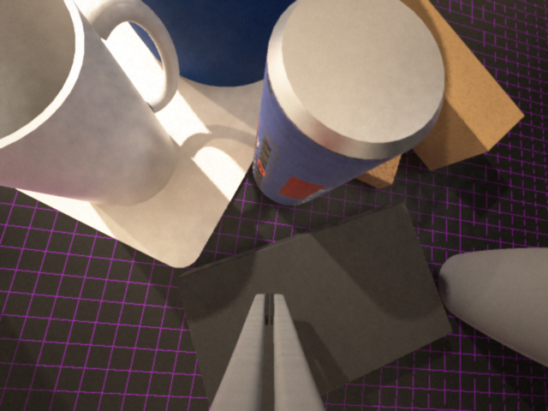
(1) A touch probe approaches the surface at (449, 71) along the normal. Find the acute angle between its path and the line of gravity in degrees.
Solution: approx. 0 deg
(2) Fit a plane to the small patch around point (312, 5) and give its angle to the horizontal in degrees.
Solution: approx. 0 deg
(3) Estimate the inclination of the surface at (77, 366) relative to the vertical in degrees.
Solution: approx. 90 deg
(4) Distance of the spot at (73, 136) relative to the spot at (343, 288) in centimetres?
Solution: approx. 16.9 cm
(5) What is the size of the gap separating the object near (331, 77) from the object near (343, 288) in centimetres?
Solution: approx. 2.3 cm
